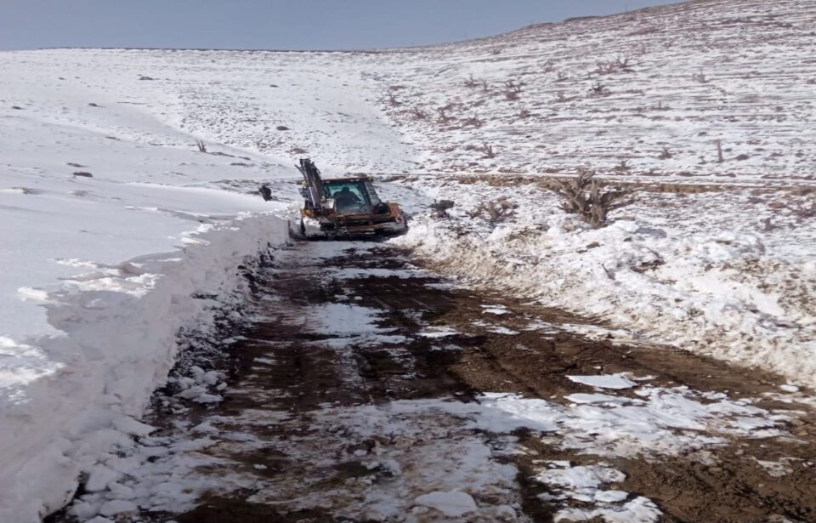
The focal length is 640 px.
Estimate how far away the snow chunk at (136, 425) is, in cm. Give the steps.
Edge pixels: (114, 420), (152, 432)
Real span ≈ 25.8 cm
Span in pixels = √((152 - 114)² + (432 - 420)²) = 40 px
Distance from the camera = focal length × real span / span in pixels = 640 × 25.8 / 40 = 412.8 cm
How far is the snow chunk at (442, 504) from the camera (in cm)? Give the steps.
Edge pixels: (416, 503), (476, 503)
Real span ≈ 32.4 cm
Span in pixels = 476 - 416 = 60 px
Distance from the camera = focal length × real span / span in pixels = 640 × 32.4 / 60 = 345.6 cm
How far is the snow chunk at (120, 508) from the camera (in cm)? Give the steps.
Edge pixels: (99, 511), (134, 503)
Real span ≈ 18.8 cm
Span in pixels = √((134 - 99)² + (511 - 503)²) = 36 px
Distance from the camera = focal length × real span / span in pixels = 640 × 18.8 / 36 = 334.2 cm
